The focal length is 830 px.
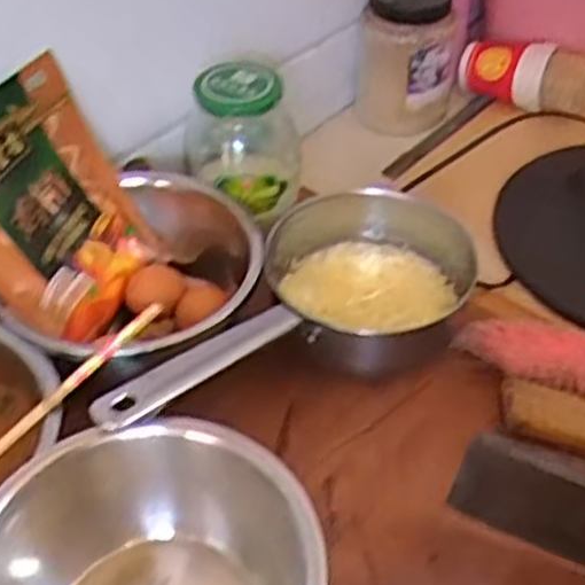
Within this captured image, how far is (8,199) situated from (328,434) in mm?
287

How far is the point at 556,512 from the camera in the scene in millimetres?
505

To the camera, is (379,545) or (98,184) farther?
(98,184)

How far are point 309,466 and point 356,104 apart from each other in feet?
1.505

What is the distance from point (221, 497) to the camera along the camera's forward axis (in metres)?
0.522

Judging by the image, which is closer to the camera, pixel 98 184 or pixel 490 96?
pixel 98 184

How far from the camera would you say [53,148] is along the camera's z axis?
0.632m

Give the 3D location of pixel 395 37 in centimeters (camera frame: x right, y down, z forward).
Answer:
(10.3, -25.5, 83.0)

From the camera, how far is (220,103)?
64.6 cm

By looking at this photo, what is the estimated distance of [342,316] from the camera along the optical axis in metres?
0.645

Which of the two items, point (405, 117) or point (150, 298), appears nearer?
point (150, 298)

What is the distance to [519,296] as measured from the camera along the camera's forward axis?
70.9 cm

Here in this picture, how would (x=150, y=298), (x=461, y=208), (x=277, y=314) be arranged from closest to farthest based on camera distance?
(x=277, y=314)
(x=150, y=298)
(x=461, y=208)

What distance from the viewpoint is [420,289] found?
669 mm

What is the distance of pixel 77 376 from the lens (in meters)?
0.517

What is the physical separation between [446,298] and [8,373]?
1.109 feet

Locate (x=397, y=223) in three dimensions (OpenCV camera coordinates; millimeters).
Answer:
(87, -58, 689)

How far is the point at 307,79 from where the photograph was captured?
0.903m

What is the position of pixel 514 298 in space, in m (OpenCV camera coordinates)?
(0.190, 0.005, 0.706)

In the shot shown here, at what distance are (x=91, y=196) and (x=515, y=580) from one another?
1.387ft

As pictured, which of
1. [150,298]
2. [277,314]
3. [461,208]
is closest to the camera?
[277,314]

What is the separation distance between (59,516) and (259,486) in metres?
0.124

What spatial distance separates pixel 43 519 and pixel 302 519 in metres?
0.160
